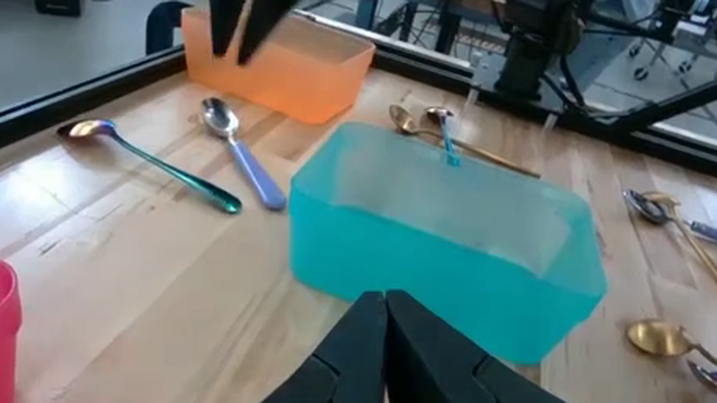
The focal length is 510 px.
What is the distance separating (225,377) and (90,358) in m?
0.07

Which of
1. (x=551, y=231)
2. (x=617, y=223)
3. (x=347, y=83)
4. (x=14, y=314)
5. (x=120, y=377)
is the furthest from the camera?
(x=347, y=83)

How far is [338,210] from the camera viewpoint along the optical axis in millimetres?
291

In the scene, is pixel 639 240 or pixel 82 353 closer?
pixel 82 353

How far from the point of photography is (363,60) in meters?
0.56

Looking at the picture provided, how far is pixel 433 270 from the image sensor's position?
287 millimetres

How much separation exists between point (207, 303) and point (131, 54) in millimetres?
2944

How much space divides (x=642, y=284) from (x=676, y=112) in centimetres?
33.9

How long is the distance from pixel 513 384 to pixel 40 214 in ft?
1.12

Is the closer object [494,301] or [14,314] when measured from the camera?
[14,314]

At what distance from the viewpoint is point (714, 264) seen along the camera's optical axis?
47.0 cm

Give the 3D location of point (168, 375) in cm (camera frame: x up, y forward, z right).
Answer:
(-8.6, 24.4, -9.4)

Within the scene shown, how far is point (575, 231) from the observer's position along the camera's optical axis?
0.36m

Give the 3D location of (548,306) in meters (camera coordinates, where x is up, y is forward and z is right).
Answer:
(-0.056, 0.268, 0.100)

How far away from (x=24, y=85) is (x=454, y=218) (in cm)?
250.0

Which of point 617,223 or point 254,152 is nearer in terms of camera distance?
point 254,152

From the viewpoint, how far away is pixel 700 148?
2.279 feet

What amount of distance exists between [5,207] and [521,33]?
60.1 cm

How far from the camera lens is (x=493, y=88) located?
0.70m

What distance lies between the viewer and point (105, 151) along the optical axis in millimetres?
398

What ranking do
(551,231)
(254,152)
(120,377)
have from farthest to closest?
(254,152), (551,231), (120,377)

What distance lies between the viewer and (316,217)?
29.5 centimetres

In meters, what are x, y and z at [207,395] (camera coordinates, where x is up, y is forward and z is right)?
(-0.095, 0.239, -0.073)
